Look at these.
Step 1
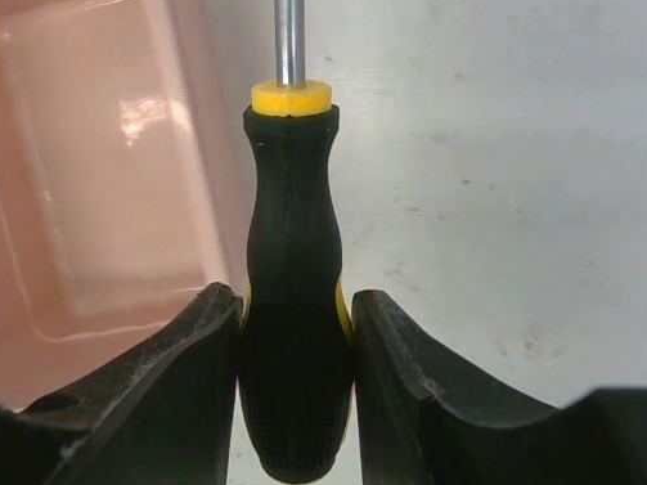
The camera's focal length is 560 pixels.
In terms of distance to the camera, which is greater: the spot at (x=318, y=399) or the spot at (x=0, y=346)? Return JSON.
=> {"estimate": "spot at (x=0, y=346)"}
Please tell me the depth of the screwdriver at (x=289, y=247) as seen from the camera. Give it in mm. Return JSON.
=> {"estimate_mm": 119}
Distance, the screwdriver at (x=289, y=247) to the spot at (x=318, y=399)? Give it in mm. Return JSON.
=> {"estimate_mm": 38}
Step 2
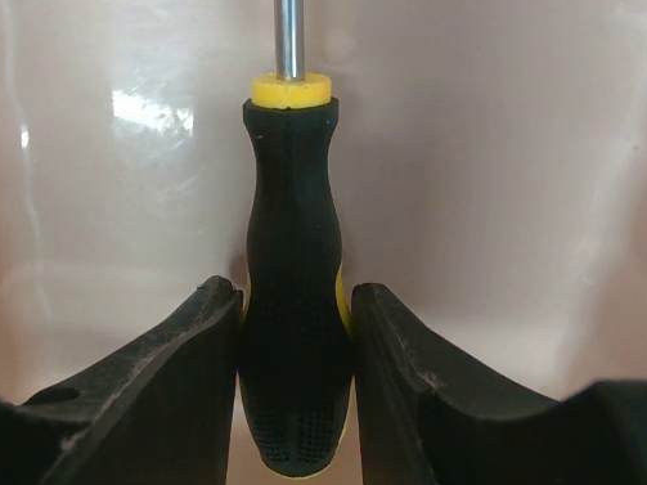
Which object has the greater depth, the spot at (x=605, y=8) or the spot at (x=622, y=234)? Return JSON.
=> {"estimate": "spot at (x=622, y=234)"}
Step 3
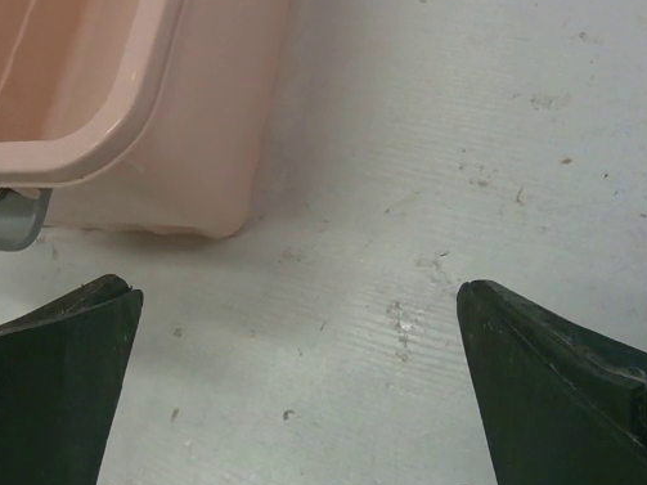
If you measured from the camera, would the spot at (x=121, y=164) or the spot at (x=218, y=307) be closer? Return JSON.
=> {"estimate": "spot at (x=121, y=164)"}
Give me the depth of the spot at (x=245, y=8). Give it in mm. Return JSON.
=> {"estimate_mm": 266}
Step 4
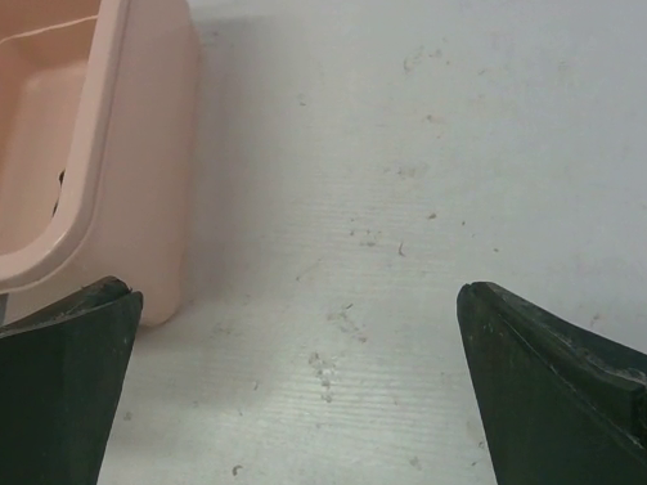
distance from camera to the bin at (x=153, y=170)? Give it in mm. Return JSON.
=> {"estimate_mm": 315}
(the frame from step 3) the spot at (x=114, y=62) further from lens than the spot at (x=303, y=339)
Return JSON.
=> {"estimate": true}
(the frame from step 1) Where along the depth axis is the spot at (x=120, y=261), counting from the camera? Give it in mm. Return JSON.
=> {"estimate_mm": 443}
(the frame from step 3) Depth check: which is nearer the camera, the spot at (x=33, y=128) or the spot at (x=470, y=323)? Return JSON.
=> {"estimate": "spot at (x=470, y=323)"}
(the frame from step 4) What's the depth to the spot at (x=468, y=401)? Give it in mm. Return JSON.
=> {"estimate_mm": 294}
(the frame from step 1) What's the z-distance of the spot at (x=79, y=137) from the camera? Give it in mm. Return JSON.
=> {"estimate_mm": 425}
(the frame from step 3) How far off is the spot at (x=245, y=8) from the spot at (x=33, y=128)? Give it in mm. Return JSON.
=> {"estimate_mm": 189}
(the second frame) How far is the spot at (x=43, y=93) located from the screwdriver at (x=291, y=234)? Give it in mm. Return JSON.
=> {"estimate_mm": 67}
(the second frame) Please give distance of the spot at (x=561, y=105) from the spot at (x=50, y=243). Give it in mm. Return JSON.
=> {"estimate_mm": 134}
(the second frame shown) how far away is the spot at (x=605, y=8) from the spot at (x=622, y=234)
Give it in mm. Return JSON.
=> {"estimate_mm": 59}
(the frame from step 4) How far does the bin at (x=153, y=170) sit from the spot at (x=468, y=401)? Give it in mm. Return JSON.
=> {"estimate_mm": 213}
